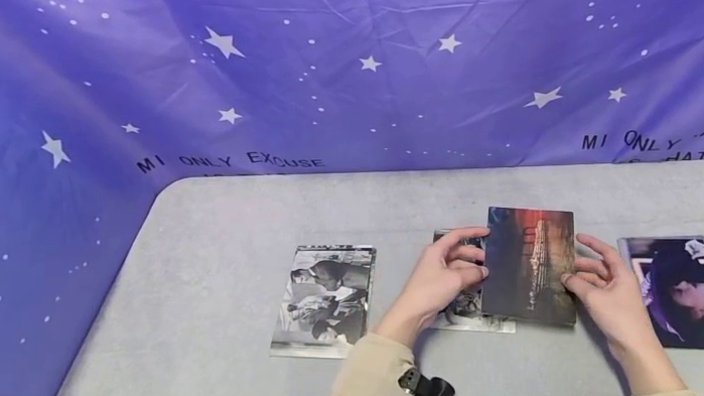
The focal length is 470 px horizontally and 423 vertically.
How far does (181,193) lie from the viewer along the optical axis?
2.502 feet

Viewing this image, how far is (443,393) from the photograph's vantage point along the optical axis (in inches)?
18.24

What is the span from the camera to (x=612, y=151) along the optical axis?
1.960 feet

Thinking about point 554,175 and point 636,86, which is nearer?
point 636,86

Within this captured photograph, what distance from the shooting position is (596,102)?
0.53 metres

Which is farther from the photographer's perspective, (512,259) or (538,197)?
(538,197)

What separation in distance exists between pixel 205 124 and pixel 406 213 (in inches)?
11.51

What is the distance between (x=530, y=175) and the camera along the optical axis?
2.072 feet

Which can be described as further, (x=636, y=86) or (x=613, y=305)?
(x=636, y=86)

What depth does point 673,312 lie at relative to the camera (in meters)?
0.48

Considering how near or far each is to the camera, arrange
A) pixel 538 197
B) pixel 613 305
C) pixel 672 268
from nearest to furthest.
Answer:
pixel 613 305
pixel 672 268
pixel 538 197

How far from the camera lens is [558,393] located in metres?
0.47

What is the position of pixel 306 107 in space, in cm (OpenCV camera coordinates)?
(-5.0, -11.4, 53.6)

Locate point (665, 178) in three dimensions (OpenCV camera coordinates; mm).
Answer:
(424, -28, 581)

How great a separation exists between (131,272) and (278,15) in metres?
0.44

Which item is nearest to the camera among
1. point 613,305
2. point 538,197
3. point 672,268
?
point 613,305

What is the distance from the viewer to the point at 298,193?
2.334 feet

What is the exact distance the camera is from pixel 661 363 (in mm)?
389

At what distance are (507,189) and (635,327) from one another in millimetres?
268

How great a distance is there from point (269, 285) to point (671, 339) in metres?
0.46

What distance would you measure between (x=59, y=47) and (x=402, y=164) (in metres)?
0.41

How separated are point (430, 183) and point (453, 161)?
5.5cm

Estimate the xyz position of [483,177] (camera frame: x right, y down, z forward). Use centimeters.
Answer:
(18.7, -3.2, 64.9)
